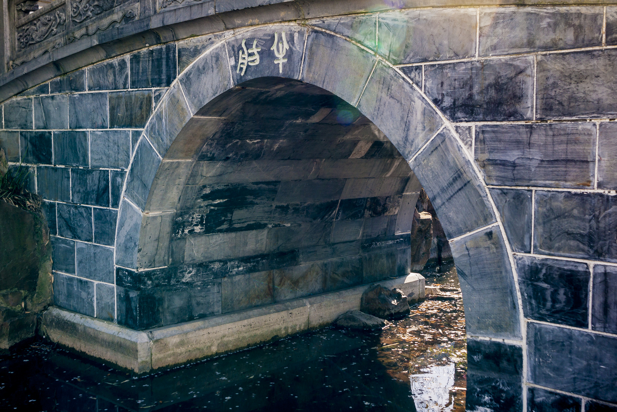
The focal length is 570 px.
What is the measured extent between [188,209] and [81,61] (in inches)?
74.6

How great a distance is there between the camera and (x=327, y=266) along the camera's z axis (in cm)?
695

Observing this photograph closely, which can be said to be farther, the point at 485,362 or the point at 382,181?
the point at 382,181

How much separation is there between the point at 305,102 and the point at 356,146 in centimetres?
146

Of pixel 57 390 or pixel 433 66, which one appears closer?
pixel 433 66

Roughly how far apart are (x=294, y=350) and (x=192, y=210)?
1857 mm

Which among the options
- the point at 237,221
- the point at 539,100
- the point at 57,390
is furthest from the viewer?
the point at 237,221

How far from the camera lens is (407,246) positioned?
7992mm

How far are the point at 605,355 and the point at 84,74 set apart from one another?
5.25 meters

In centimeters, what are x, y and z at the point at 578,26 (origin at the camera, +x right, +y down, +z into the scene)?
(135, -89, 283)

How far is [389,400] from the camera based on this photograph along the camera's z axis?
16.0ft

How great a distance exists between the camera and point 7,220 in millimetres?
6004

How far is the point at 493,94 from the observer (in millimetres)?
3141

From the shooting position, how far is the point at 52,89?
6.14 meters

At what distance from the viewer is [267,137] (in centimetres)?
548

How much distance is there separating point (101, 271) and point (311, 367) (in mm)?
2328

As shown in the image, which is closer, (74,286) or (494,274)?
(494,274)

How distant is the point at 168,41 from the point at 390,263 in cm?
424

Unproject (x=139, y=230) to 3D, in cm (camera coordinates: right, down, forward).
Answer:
(-158, 23, 528)

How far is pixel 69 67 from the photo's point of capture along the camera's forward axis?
233 inches

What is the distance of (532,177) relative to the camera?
303 cm

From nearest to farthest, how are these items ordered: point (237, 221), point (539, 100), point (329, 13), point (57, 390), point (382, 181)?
1. point (539, 100)
2. point (329, 13)
3. point (57, 390)
4. point (237, 221)
5. point (382, 181)

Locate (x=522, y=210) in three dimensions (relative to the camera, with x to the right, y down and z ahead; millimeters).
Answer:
(1161, 24, 3074)
